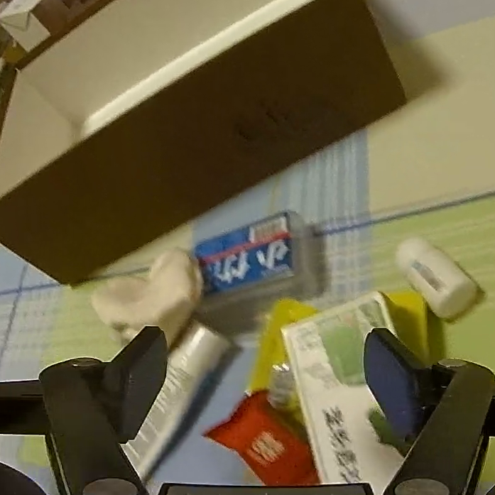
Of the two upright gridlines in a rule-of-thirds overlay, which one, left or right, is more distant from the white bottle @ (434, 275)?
Left
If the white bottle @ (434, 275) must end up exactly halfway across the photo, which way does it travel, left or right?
Left
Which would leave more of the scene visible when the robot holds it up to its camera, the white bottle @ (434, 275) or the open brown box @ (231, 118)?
The white bottle
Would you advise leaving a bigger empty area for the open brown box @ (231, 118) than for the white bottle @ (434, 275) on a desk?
Yes
